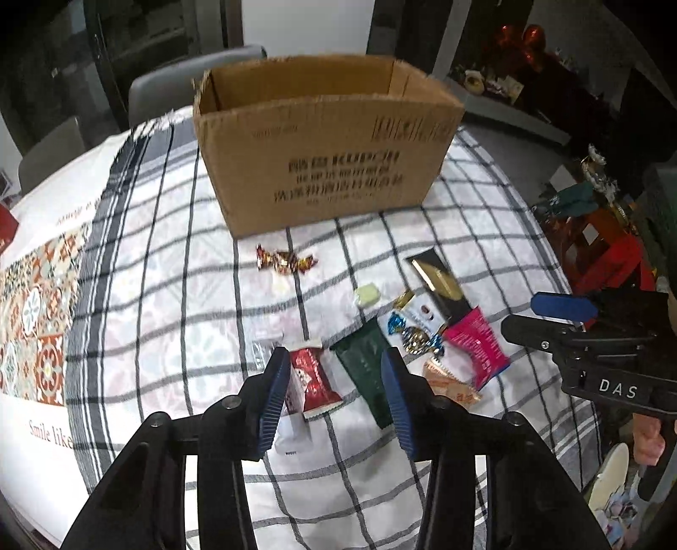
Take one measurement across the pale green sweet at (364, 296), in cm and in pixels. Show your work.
Real size ~ 2.4 cm
Opposite edges: (356, 301), (378, 289)
Apparent size = sqrt((378 - 356)**2 + (301 - 289)**2) = 25 px
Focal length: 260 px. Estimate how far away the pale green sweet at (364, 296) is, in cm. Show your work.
Distance from the camera = focal length * real size / apparent size = 260 * 2.4 / 25 = 25.0 cm
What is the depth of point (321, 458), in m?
0.183
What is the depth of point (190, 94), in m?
0.399
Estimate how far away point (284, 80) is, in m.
0.218
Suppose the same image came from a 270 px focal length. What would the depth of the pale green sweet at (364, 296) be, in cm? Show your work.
Distance from the camera = focal length * real size / apparent size = 270 * 2.4 / 25 = 25.9 cm
